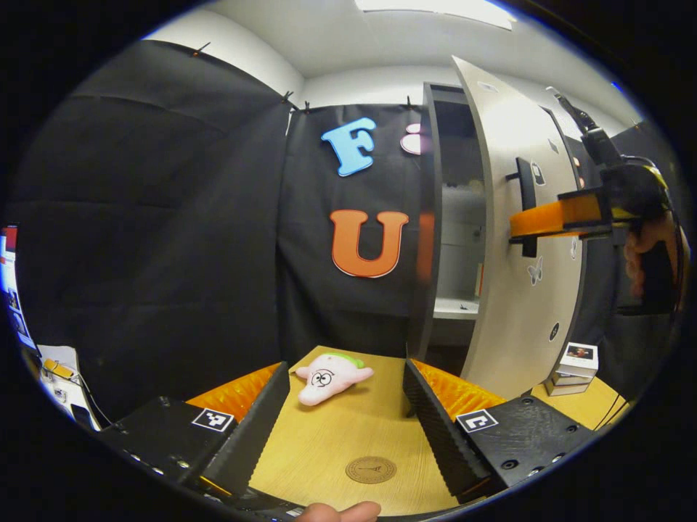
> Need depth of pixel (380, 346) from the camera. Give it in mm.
The depth is 855 millimetres.
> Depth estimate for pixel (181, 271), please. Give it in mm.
I'd say 580 millimetres.
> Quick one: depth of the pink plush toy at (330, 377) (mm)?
About 516 millimetres.
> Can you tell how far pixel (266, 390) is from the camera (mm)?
100 millimetres or so.
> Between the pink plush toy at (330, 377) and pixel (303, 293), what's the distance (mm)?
About 480 millimetres apart.
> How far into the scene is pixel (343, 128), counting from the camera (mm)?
936 millimetres from the camera.
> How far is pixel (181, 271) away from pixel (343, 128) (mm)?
About 959 millimetres.
